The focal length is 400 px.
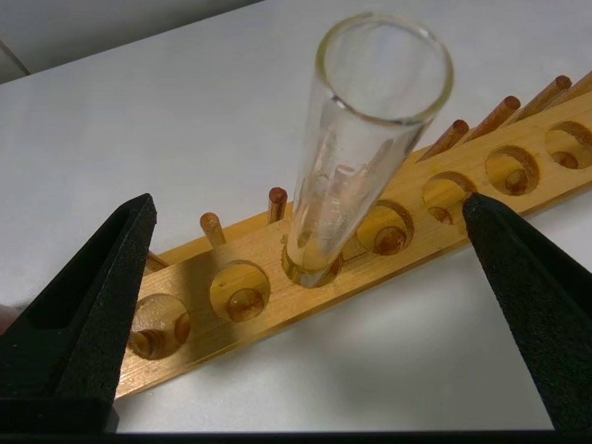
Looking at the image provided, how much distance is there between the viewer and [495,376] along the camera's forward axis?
22.1 centimetres

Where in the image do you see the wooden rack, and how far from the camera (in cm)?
(506, 179), 16.7 cm

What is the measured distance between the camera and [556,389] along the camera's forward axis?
84 millimetres

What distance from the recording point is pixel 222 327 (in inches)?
5.32

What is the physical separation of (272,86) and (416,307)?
0.168m

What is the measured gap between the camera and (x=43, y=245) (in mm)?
226

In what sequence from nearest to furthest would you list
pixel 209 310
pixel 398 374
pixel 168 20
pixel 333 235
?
pixel 333 235 < pixel 209 310 < pixel 398 374 < pixel 168 20

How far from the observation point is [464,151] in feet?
0.529

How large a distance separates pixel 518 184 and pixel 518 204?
0.013 meters

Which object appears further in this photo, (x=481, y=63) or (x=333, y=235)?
(x=481, y=63)

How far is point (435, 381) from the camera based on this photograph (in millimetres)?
218

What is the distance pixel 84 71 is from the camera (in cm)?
26.3

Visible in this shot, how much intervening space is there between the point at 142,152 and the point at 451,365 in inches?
8.72

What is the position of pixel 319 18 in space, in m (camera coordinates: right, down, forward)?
(0.016, -0.148, 0.287)

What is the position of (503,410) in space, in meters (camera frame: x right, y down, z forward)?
(0.111, 0.101, 0.216)

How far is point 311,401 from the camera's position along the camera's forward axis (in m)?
0.211

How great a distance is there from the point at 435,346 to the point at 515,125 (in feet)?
0.406

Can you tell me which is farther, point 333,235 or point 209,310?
point 209,310
